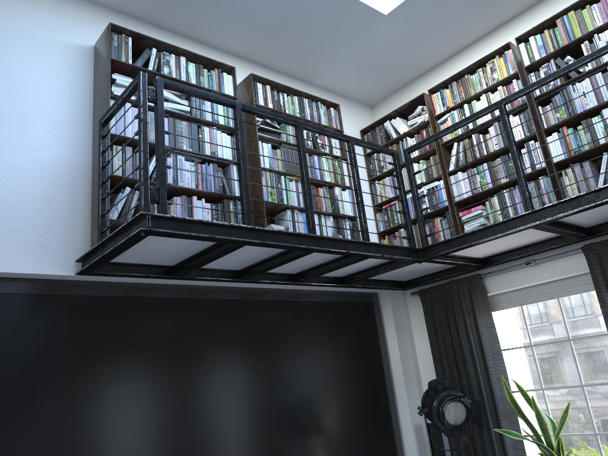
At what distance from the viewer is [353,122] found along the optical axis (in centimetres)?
561

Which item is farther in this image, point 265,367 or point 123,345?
point 265,367

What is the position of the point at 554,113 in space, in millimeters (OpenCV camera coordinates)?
(1932, -719, 4062)

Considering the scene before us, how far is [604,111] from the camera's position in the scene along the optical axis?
378 centimetres

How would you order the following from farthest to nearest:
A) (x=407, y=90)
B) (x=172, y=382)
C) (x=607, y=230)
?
(x=407, y=90)
(x=607, y=230)
(x=172, y=382)

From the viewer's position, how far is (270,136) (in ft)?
14.3

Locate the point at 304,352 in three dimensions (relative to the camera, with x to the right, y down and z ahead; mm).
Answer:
(7, 1194, 4318)

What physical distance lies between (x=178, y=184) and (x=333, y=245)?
114cm

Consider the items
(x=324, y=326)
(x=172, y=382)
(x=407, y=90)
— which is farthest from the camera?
(x=407, y=90)

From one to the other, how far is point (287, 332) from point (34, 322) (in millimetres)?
1901

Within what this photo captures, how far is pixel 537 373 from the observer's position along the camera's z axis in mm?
4297

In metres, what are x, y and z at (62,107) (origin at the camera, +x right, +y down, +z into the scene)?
(-1.62, -0.67, 3.52)

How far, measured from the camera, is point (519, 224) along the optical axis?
11.4ft

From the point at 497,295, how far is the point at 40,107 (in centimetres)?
390

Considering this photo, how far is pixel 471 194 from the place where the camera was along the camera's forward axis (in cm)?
452

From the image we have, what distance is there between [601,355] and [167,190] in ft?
11.2

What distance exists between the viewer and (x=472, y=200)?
461 cm

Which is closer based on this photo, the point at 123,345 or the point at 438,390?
the point at 123,345

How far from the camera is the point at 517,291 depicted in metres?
4.50

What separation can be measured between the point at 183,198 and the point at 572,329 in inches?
124

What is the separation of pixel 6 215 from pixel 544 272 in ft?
12.7

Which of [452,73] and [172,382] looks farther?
[452,73]

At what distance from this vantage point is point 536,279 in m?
4.26
